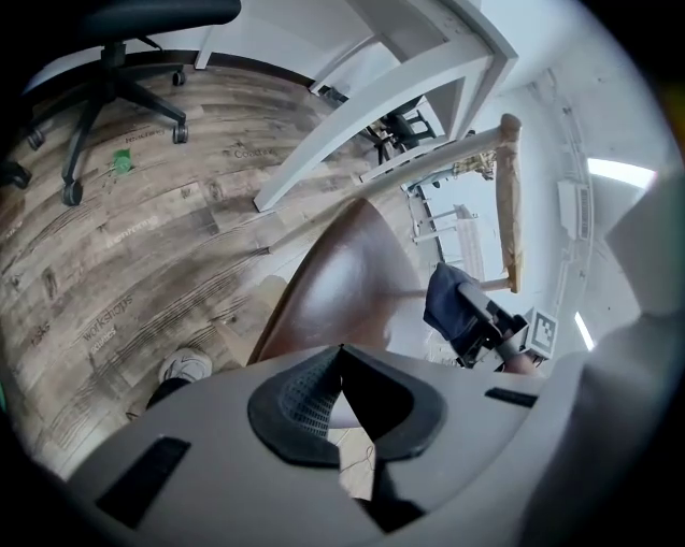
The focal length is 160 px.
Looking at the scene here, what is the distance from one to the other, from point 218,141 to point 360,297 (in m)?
0.745

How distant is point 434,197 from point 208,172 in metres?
3.552

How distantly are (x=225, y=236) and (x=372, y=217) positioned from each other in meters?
0.449

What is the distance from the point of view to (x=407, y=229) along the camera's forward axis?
5.887ft

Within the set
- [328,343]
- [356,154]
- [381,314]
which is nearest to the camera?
[328,343]

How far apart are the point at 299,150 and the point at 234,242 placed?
0.337 metres

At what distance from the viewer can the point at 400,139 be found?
1.122m

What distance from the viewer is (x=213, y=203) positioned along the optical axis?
1.339ft

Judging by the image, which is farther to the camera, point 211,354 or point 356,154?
point 356,154

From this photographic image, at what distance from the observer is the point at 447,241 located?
10.224 feet

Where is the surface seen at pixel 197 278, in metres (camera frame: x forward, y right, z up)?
(0.362, -0.405, -0.017)

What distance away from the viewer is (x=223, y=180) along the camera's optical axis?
0.431m

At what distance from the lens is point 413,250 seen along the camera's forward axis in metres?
1.831

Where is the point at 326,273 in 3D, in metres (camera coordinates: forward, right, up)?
(0.170, -0.017, 0.000)

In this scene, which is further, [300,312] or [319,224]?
[319,224]

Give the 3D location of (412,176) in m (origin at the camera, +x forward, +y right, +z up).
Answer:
(0.216, 0.108, 0.148)

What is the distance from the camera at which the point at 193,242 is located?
0.359m

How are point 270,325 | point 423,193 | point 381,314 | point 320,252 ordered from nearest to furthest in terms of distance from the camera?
point 270,325, point 320,252, point 381,314, point 423,193

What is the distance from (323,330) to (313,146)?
373mm

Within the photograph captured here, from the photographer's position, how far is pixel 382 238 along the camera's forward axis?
0.280 meters

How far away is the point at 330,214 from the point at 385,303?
0.210 m

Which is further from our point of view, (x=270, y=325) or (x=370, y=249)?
(x=370, y=249)

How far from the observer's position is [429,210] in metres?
2.992
